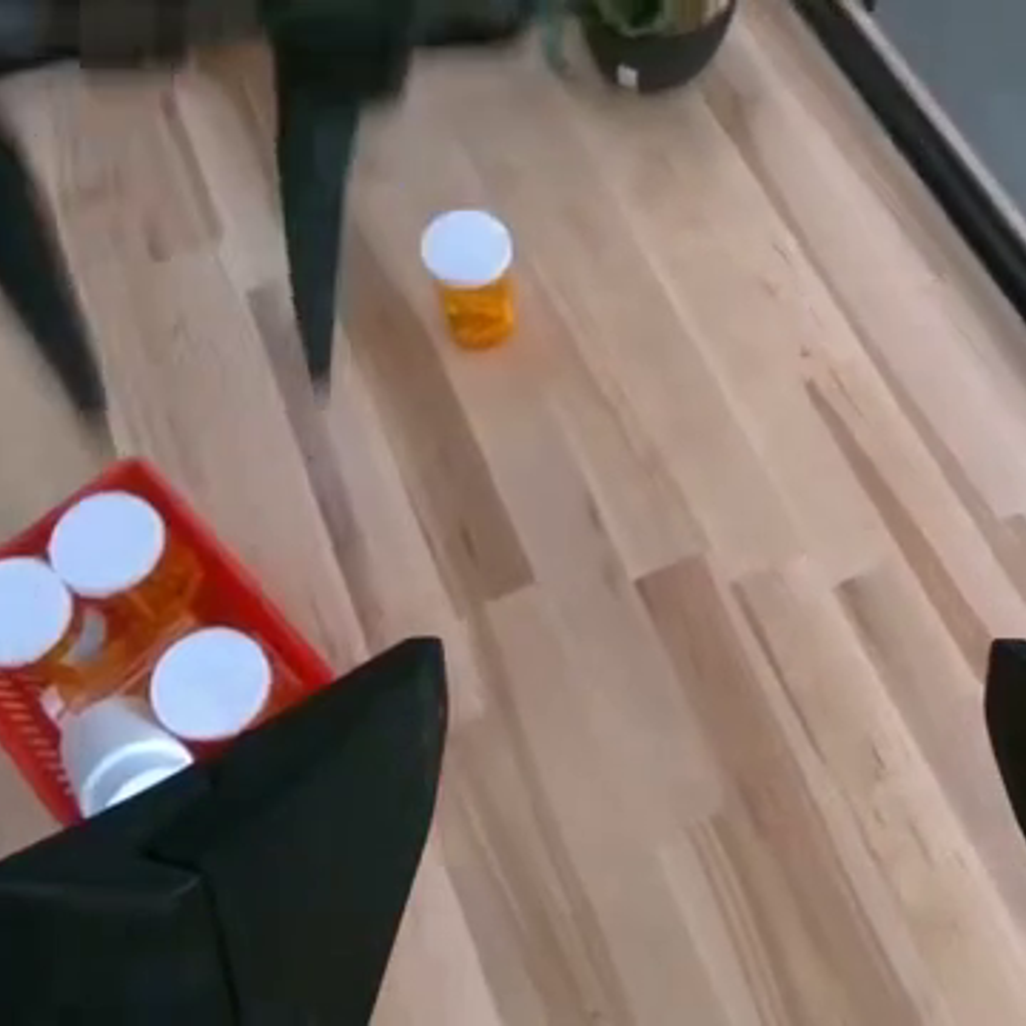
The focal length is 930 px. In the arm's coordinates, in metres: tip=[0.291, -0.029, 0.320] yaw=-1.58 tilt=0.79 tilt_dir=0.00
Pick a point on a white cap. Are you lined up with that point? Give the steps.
White cap: pixel (9, 602)
Spot straight below the gripper: (677, 872)
Error right in the image ≈ -0.272 m
Error up in the image ≈ 0.096 m
Image right, in the arm's axes = (cos(yaw), sin(yaw)) = (cos(-1.58), sin(-1.58)) = (-0.009, -1.000)
Image up, in the arm's axes = (-sin(yaw), cos(yaw)) = (1.000, -0.009)
Move = error right × image right + error up × image up = -0.272 × (-0.009, -1.000) + 0.096 × (1.000, -0.009) = (0.098, 0.271) m
Goal = tip + move = (0.291, -0.029) + (0.098, 0.271) = (0.389, 0.242) m
Distance to move = √(0.098² + 0.271²) = 0.288 m
Lined up (within 0.02 m)? 0.288 ≥ 0.02, so no
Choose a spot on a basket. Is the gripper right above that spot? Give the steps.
Basket: pixel (232, 602)
Spot straight below the gripper: (677, 872)
Error right in the image ≈ -0.193 m
Error up in the image ≈ 0.105 m
Image right, in the arm's axes = (cos(yaw), sin(yaw)) = (cos(-1.58), sin(-1.58)) = (-0.009, -1.000)
Image up, in the arm's axes = (-sin(yaw), cos(yaw)) = (1.000, -0.009)
Move = error right × image right + error up × image up = -0.193 × (-0.009, -1.000) + 0.105 × (1.000, -0.009) = (0.107, 0.192) m
Goal = tip + move = (0.291, -0.029) + (0.107, 0.192) = (0.398, 0.163) m
Distance to move = √(0.107² + 0.192²) = 0.220 m
Lined up (within 0.02 m)? 0.220 ≥ 0.02, so no
